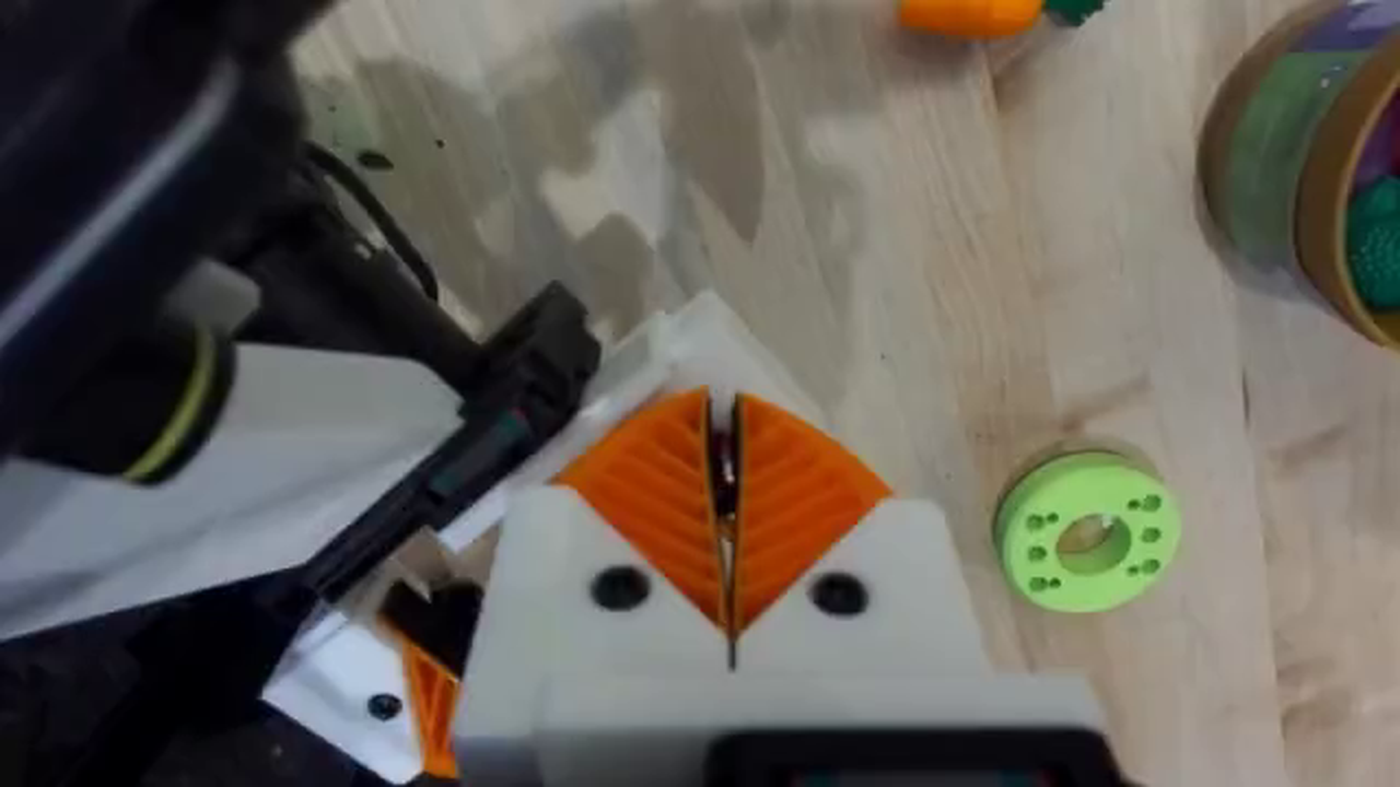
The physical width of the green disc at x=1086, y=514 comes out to 92 mm.
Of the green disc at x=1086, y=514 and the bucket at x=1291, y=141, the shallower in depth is the bucket.
